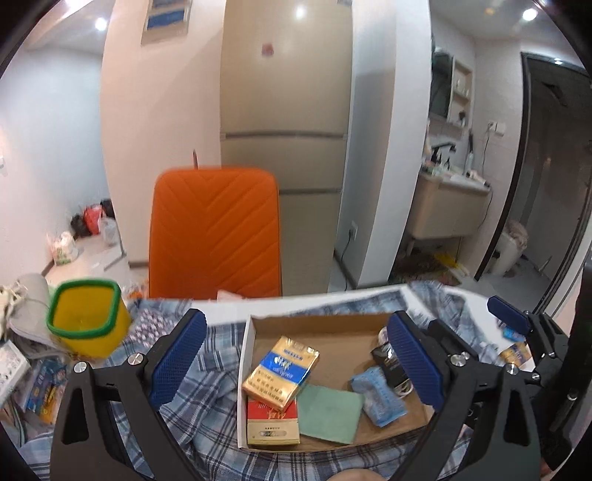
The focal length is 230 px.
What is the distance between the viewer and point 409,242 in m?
1.790

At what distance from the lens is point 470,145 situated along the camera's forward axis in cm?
142.3

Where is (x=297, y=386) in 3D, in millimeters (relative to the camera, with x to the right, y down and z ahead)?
(3, 151, 213)

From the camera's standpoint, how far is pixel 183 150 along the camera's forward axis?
1.170m

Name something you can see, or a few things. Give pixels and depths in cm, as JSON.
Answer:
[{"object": "blue-gold packet", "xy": [283, 372], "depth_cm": 22.6}, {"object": "blue tissue pack", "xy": [379, 396], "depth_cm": 21.3}, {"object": "fridge", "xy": [285, 111], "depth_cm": 75.2}, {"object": "shallow cardboard box", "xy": [326, 328], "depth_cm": 31.7}, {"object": "green cloth", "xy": [329, 413], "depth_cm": 21.4}, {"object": "red packet", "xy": [272, 424], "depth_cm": 18.8}]

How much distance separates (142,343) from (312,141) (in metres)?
0.860

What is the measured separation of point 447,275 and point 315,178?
1507mm

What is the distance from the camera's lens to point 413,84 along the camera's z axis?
2.618 feet

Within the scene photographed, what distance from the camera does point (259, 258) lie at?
0.528 m

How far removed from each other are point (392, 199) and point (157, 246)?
110.8 centimetres

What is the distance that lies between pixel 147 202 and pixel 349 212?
1.376 m

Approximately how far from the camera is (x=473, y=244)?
62.04 inches

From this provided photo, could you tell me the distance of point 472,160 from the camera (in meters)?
1.368

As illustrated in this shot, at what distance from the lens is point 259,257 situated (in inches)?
20.76

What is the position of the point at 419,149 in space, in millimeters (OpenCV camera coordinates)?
(662, -516, 995)

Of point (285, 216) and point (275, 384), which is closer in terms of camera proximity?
point (275, 384)

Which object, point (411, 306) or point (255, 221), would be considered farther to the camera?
point (255, 221)

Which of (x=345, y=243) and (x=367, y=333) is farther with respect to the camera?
(x=345, y=243)
